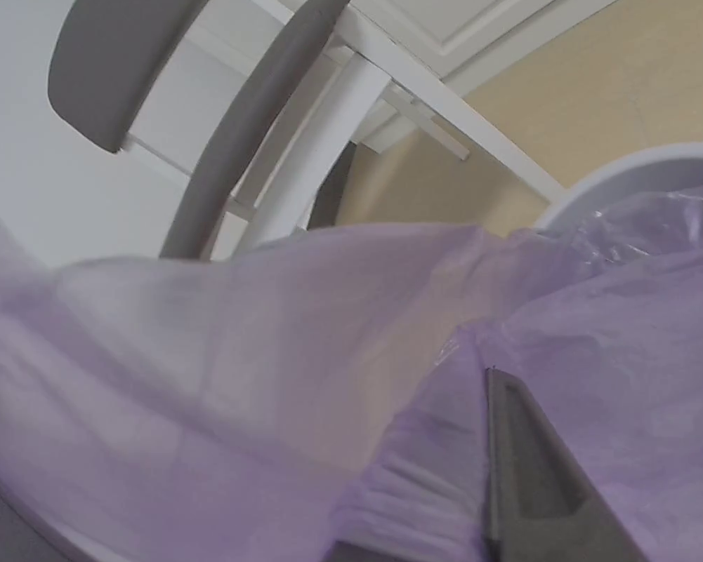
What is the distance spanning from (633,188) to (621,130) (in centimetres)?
34.8

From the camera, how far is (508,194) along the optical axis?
1.927ft

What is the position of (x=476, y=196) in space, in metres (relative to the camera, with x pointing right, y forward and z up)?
(0.239, 0.667, 0.160)

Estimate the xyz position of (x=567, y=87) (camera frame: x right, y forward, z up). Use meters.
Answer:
(0.386, 0.525, 0.352)

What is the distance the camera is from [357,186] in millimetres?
1212

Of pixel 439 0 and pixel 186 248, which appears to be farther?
pixel 439 0

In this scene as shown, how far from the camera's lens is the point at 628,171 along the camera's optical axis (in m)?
0.176

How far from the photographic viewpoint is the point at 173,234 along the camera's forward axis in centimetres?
32.0

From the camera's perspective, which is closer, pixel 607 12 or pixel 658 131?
pixel 658 131

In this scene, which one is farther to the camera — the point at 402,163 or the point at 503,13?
the point at 402,163

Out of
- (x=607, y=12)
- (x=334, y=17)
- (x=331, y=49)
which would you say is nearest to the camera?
(x=334, y=17)

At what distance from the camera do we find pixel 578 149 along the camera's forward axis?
18.62 inches

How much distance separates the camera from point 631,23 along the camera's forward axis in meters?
0.411

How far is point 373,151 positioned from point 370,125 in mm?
177

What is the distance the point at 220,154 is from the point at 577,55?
0.665 meters

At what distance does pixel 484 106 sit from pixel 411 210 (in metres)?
0.303

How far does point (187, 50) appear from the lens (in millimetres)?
884

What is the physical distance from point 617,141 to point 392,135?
28.63 inches

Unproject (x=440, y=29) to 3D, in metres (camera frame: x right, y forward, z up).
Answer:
(0.165, 0.655, 0.541)

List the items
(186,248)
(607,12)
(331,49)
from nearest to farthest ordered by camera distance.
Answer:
(331,49) → (186,248) → (607,12)

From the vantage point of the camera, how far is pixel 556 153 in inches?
20.23

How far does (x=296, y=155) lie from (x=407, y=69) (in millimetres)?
125

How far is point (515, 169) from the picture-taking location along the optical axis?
36.0 cm
